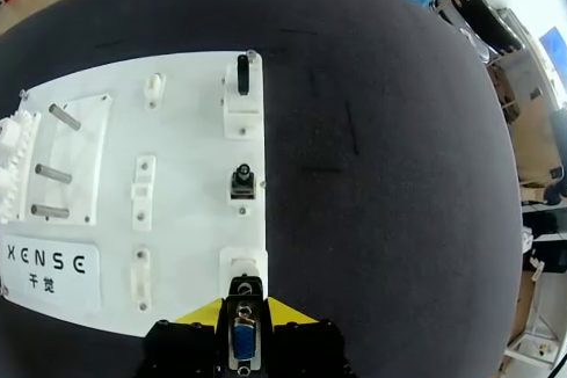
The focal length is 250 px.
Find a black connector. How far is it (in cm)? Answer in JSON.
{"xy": [242, 184], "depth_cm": 16.2}
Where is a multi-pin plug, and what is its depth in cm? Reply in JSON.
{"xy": [242, 343], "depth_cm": 8.7}
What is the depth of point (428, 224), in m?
0.20
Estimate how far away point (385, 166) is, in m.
0.20
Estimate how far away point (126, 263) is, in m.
0.17
